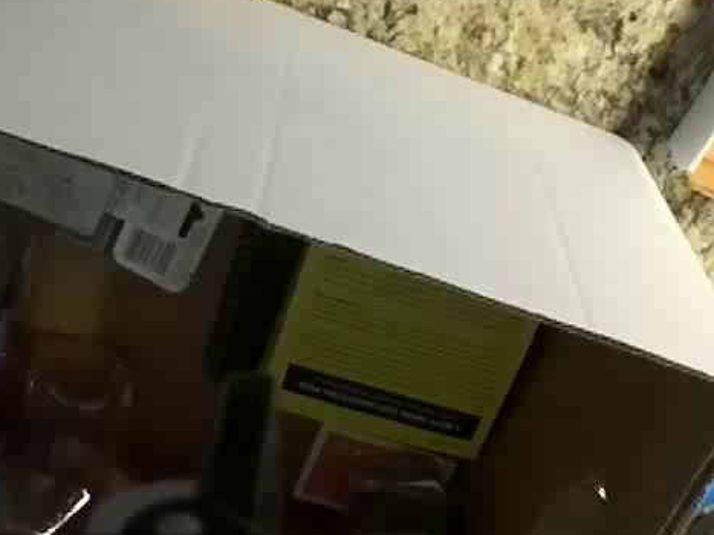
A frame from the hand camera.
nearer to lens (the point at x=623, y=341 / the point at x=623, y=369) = The point at x=623, y=341
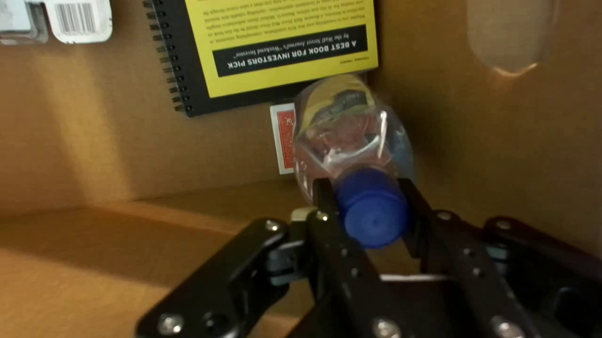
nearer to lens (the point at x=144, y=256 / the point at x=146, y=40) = The point at x=144, y=256
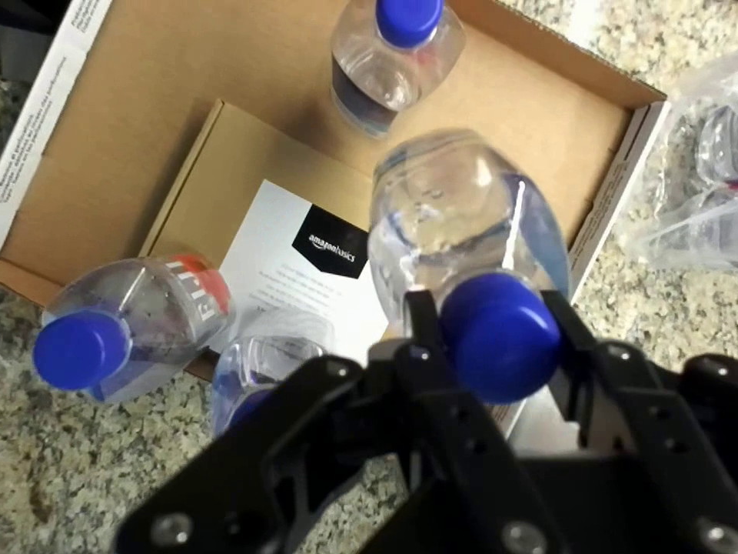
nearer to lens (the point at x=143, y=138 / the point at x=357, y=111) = The point at x=357, y=111
